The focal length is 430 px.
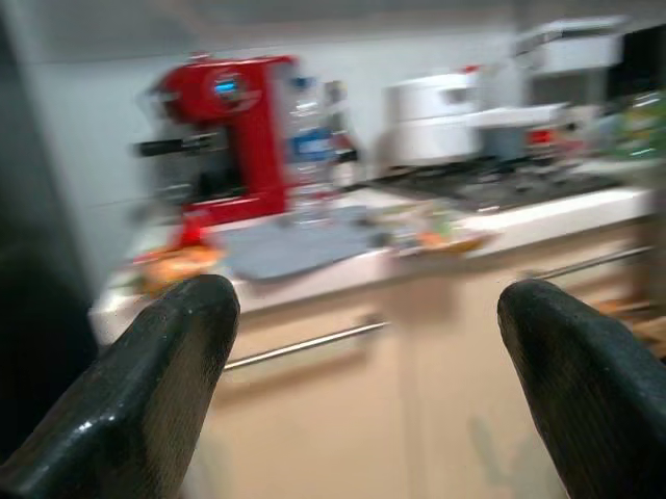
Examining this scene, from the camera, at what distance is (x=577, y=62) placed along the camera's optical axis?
104.5 centimetres

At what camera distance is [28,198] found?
79.0cm

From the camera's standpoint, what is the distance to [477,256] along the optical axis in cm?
55.7

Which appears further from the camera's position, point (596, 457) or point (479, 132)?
point (479, 132)

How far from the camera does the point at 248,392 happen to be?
0.49 metres

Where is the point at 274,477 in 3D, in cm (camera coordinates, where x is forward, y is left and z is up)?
(53.9, 8.1, -28.8)

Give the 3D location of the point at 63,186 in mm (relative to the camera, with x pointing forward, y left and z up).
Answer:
(855, 553, 129)

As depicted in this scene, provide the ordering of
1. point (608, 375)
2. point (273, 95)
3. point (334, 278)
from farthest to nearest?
point (273, 95)
point (334, 278)
point (608, 375)

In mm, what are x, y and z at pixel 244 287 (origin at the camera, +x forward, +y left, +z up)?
(445, 98, -39)

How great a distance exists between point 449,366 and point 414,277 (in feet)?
0.51

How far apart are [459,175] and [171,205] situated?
0.57 meters

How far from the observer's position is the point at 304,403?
526mm

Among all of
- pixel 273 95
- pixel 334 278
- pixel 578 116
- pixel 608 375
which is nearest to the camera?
pixel 608 375

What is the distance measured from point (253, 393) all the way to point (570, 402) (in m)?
0.47

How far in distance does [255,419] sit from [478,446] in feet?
1.21

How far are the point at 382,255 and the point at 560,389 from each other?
41.4cm

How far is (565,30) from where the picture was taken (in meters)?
1.00

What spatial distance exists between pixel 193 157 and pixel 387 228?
19.82 inches

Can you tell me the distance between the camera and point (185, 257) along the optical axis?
0.42 m

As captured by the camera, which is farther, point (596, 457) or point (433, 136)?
point (433, 136)

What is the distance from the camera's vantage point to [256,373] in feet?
1.61

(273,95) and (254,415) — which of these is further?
(273,95)

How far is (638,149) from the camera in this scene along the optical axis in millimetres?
879
